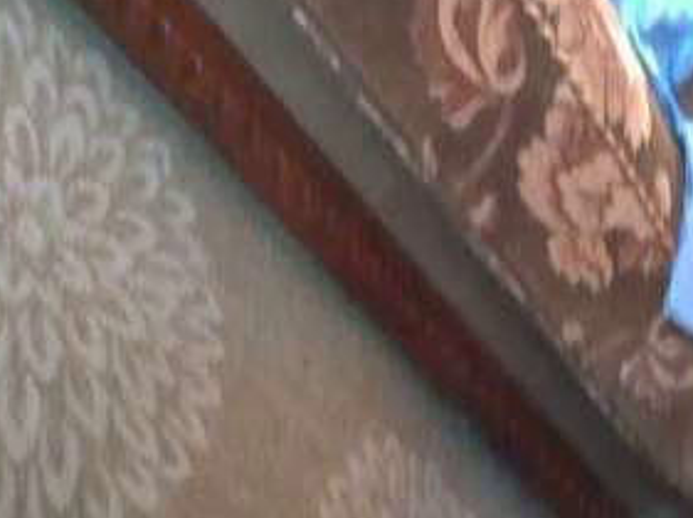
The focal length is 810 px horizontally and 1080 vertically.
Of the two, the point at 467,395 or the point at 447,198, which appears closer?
the point at 447,198

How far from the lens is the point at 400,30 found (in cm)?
75.7

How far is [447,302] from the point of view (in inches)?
41.16

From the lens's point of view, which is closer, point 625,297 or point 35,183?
point 35,183

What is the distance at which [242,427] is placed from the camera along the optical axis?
90.8cm

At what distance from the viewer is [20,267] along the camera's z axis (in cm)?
77.6

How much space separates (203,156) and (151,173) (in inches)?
3.49

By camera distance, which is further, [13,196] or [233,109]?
[233,109]

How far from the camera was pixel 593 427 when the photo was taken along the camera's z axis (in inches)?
45.44

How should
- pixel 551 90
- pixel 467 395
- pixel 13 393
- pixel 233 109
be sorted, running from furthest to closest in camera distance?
pixel 467 395 → pixel 233 109 → pixel 551 90 → pixel 13 393

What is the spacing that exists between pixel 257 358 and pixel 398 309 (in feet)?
0.607

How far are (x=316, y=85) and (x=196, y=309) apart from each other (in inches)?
8.98

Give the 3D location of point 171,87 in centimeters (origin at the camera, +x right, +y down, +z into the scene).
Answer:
(-17.4, -13.2, 88.2)

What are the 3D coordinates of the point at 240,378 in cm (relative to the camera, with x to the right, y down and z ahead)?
(-11.3, 10.1, 93.3)

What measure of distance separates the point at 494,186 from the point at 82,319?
412 millimetres

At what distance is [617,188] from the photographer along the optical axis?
0.860m

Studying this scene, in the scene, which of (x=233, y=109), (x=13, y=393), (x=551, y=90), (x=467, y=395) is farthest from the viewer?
(x=467, y=395)

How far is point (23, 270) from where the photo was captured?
77.8 cm

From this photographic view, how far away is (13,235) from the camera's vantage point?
2.578 feet

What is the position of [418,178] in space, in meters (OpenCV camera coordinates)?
(0.077, -0.062, 0.835)

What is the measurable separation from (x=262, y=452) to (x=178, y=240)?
201 millimetres

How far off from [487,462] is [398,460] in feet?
0.782

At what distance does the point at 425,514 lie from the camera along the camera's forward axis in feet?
3.635
